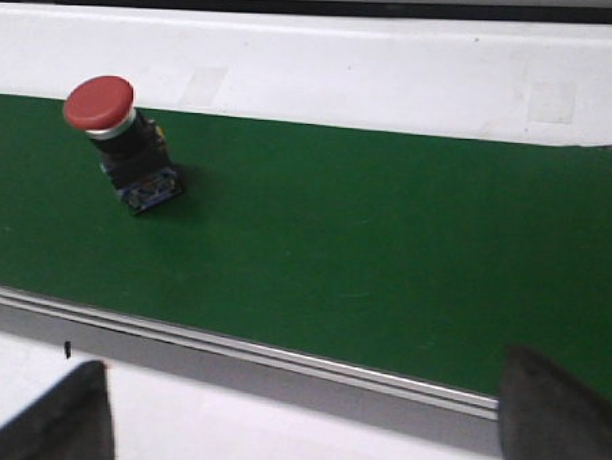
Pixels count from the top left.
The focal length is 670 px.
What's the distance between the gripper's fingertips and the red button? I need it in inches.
9.8

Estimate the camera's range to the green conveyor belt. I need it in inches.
13.3

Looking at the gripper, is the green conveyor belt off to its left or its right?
right

